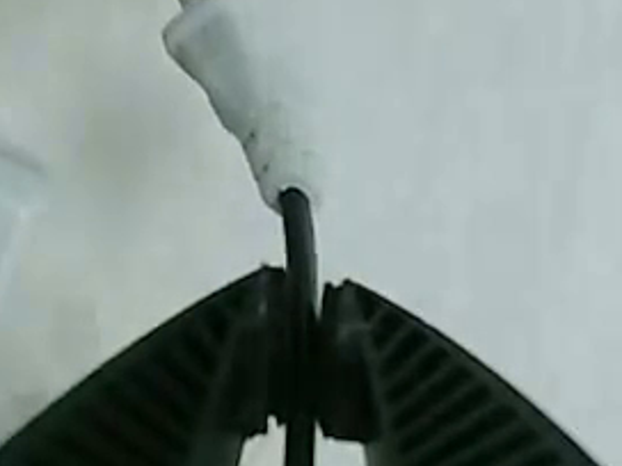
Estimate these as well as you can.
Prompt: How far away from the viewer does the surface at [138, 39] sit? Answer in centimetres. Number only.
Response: 21.1

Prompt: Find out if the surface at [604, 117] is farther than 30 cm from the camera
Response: no

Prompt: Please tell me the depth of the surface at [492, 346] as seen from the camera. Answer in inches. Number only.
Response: 9.2

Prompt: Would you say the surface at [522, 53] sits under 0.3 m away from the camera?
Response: yes

